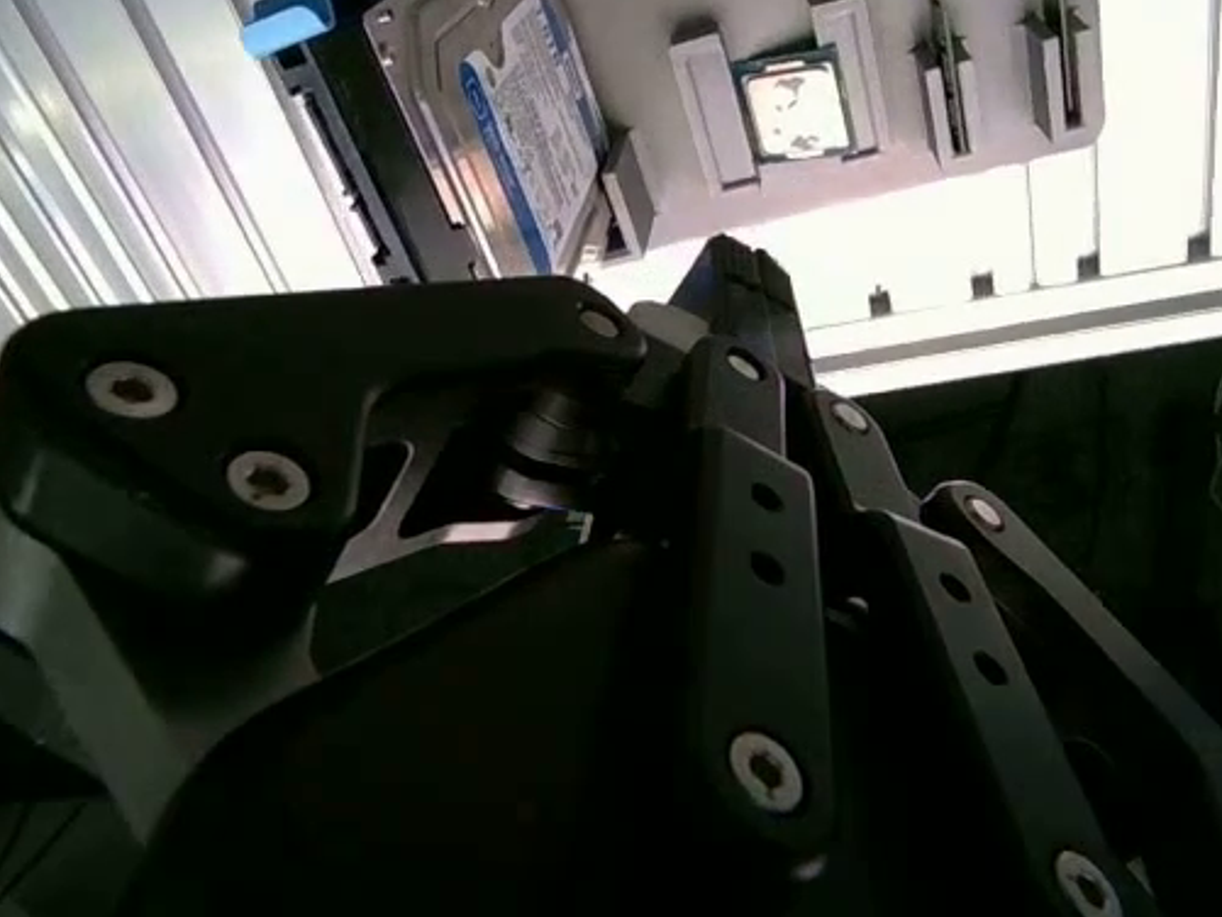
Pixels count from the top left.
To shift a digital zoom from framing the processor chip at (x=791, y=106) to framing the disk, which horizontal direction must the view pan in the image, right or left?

left

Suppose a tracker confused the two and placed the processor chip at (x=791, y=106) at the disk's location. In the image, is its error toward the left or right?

left

